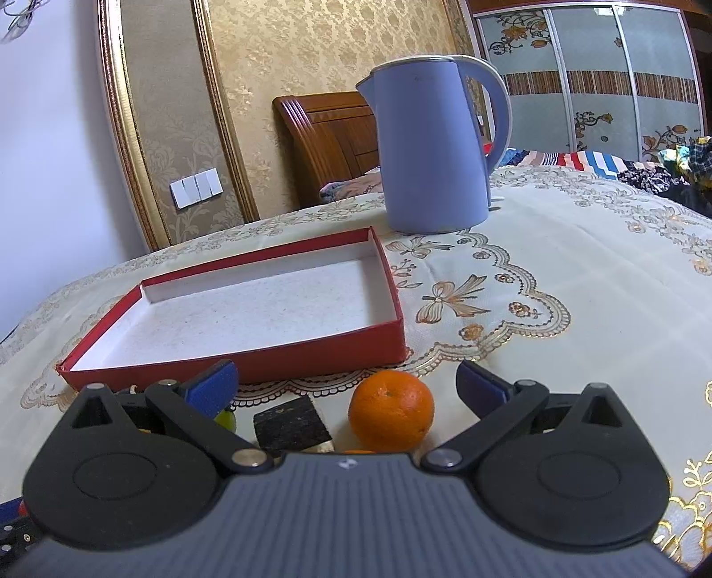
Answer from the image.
1. Where along the depth axis is the surface at (x=264, y=143), counting from the camera (cm)? Round it.
About 118cm from the camera.
2. How far is the orange seen at (x=390, y=410) to the surface at (x=221, y=47) (cm)? Round it.
It's about 134cm.
3. camera to the orange seen at (x=390, y=410) distance pls
[cm] Round it.
Roughly 14cm.
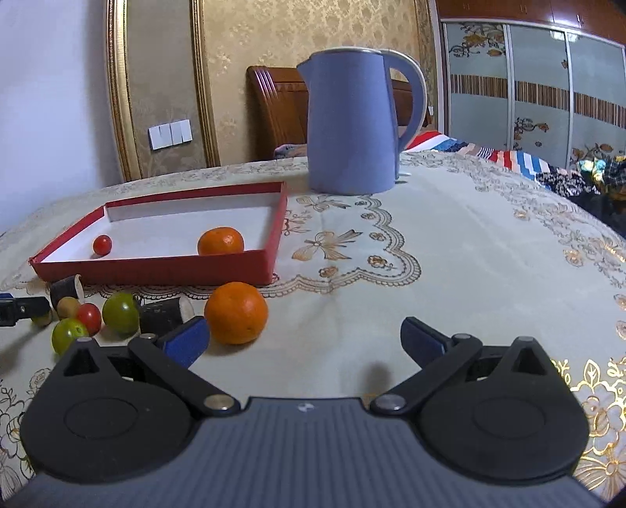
4. Where along the depth axis is the blue kettle seen at (x=348, y=121), counting from the camera (cm)? Round it.
About 40cm from the camera.
5. How far is the blue kettle seen at (x=348, y=121) to the flowery tablecloth seen at (x=470, y=254) (cm)? Round it.
It's about 26cm.
6. camera to the surface at (x=386, y=70) distance pls
[cm] Round it.
Roughly 38cm.
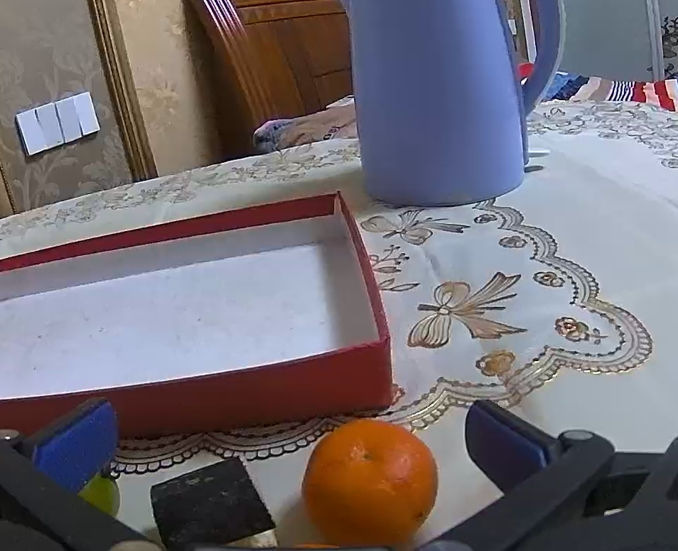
7. Where along the depth axis is the surface at (x=255, y=40), counting from the camera (cm)? Round it.
About 124cm from the camera.
8. How far is the orange seen at (x=369, y=480) to the blue kettle seen at (x=437, y=65) (cm)? Round it.
It's about 33cm.
9. camera to the orange seen at (x=369, y=480) distance pls
[cm] Round it.
Roughly 15cm.
